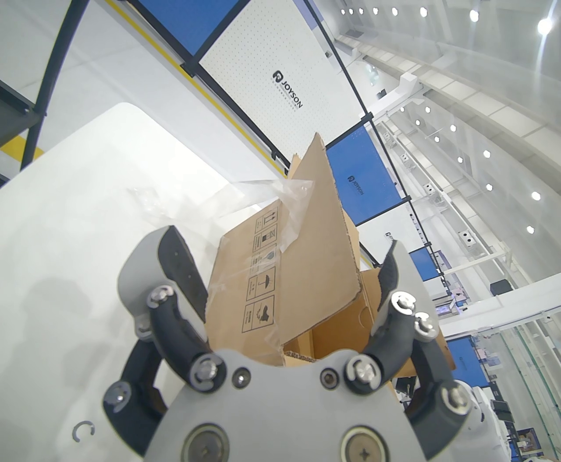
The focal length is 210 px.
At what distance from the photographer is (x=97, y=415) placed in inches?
7.18

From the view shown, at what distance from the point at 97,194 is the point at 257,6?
217.1 centimetres

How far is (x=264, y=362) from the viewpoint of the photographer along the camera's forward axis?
0.648 ft

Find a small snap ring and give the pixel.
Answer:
(84, 433)

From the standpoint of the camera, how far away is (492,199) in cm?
504.8

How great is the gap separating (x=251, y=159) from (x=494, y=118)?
510.8cm

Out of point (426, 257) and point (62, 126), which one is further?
point (426, 257)

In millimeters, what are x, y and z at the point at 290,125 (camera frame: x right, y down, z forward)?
(54, -1152, 2261)

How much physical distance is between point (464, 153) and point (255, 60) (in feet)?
19.772

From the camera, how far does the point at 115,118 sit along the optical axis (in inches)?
13.50

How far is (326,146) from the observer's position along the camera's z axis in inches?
96.98

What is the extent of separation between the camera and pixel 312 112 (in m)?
2.168

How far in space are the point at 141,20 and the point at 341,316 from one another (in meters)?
2.609

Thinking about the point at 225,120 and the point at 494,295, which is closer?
the point at 225,120

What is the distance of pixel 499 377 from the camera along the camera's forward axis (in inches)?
161.30

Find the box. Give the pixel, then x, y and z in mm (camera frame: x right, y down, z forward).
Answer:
[297,261], at (13, 31, 209)

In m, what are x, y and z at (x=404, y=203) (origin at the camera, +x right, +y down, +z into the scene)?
(1.725, -0.408, 3.012)

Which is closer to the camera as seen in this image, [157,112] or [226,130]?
[157,112]

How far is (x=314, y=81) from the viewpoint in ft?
6.423
